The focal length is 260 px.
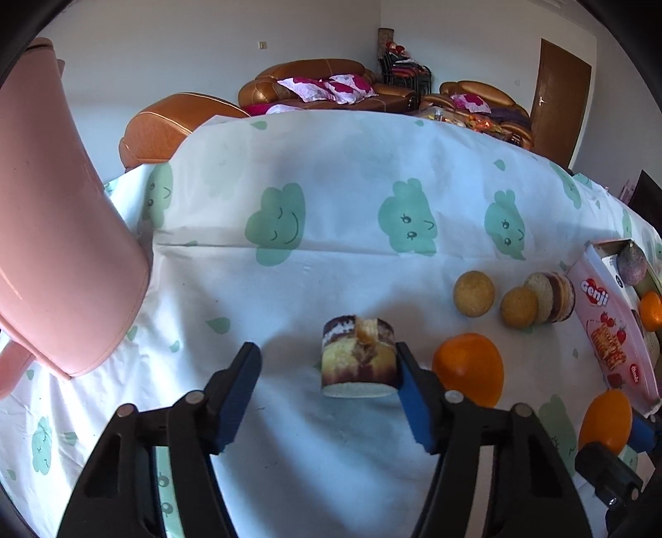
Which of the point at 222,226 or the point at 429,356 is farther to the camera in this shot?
the point at 222,226

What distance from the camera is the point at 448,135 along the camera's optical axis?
0.561ft

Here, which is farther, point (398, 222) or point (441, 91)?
point (441, 91)

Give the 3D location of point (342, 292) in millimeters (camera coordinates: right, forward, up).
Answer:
(11, 147, -5)

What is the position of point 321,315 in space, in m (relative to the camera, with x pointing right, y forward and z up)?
(-0.001, 0.137, -0.017)

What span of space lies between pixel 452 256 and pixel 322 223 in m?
0.095

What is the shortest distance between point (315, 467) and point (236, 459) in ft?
0.111

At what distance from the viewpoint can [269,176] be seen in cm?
17.2

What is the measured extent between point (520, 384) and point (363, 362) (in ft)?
0.333

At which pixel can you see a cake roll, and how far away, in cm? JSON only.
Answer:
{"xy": [358, 356], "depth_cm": 9.3}

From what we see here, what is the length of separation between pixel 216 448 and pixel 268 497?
0.040m

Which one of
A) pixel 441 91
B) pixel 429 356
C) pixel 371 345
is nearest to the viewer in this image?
pixel 371 345

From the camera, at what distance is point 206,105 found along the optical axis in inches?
29.85

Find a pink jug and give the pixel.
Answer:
(54, 240)

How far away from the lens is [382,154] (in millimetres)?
176

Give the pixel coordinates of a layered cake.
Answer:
(552, 297)

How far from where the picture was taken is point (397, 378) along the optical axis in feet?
0.313

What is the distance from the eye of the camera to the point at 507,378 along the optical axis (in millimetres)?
107

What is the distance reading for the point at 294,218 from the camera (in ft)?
0.578

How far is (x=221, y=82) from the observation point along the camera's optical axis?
1591 millimetres
